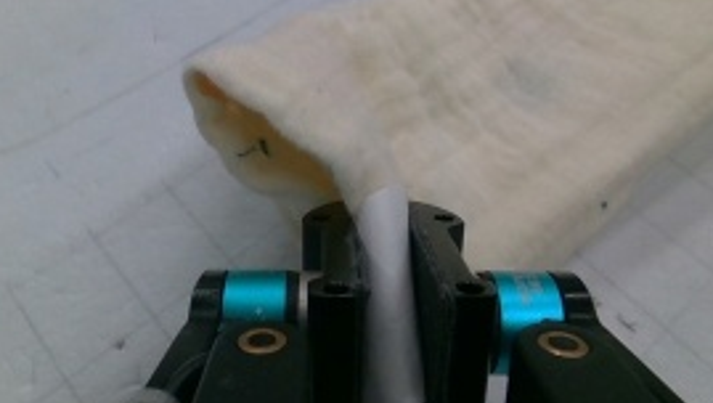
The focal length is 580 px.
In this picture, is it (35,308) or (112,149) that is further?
(112,149)

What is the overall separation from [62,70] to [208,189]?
5.6 cm

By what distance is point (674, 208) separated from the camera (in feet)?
0.450

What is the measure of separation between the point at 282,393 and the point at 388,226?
40 mm

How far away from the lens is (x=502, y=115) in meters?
0.141

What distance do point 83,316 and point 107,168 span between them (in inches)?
1.46

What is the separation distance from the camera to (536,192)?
0.127 m

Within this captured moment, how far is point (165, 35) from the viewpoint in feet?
0.511

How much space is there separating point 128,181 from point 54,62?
46 millimetres

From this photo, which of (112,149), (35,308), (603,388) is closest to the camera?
(603,388)

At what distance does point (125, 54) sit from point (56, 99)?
2.2 cm

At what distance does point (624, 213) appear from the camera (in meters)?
0.135

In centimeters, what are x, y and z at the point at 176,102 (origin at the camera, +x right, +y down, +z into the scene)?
(-4.6, -2.5, 14.4)

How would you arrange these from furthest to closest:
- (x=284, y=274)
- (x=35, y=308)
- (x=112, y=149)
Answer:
(x=112, y=149) > (x=35, y=308) > (x=284, y=274)

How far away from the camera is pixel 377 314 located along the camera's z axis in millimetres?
89

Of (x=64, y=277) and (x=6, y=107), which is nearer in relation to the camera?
(x=64, y=277)

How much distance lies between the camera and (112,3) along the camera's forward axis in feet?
0.528

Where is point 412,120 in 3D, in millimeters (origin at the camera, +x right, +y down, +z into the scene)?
(13, -19, 141)

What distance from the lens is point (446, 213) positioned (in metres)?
0.100

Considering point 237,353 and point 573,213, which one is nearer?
point 237,353

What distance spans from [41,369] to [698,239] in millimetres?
142

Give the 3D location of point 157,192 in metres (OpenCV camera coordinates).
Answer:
(-0.046, -0.002, 0.129)

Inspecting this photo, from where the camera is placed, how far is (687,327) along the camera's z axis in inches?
4.78
